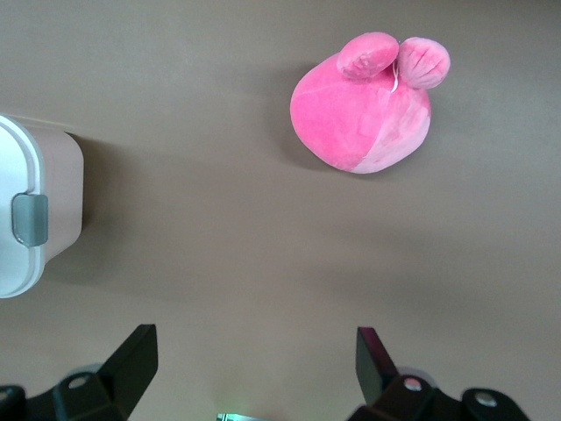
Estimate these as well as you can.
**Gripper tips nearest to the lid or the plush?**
The plush

